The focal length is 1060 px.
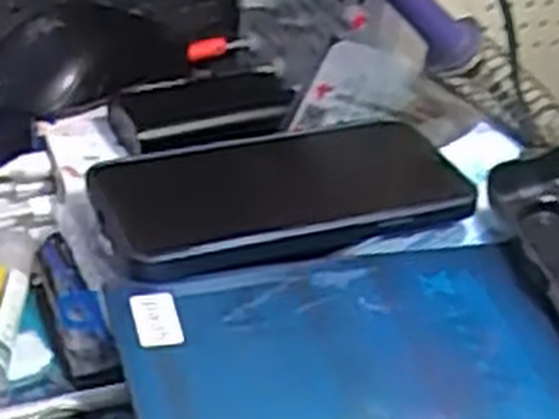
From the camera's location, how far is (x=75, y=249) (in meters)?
0.460

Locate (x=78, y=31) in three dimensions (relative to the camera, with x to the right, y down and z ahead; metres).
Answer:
(-0.110, -0.098, 0.579)

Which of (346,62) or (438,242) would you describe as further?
(346,62)

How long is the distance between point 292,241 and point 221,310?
41 mm

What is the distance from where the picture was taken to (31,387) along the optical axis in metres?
0.421

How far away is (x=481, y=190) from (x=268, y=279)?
112 millimetres

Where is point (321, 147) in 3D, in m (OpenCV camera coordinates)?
(0.020, -0.029, 0.505)

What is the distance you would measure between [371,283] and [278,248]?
5.1 cm

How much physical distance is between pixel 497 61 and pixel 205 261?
0.646 feet

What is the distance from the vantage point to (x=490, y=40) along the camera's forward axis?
0.539 metres

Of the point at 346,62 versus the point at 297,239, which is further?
the point at 346,62

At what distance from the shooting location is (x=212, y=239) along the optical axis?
16.45 inches

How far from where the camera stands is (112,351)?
42.5cm

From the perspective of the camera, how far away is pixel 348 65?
524mm

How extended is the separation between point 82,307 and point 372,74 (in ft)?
0.646

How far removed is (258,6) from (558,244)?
235mm

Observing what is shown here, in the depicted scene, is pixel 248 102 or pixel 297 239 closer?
pixel 297 239

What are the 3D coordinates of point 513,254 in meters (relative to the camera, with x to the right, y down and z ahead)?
(0.102, 0.020, 0.464)

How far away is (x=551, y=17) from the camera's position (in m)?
0.565

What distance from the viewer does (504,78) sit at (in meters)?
0.517

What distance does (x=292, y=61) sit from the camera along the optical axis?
613 millimetres
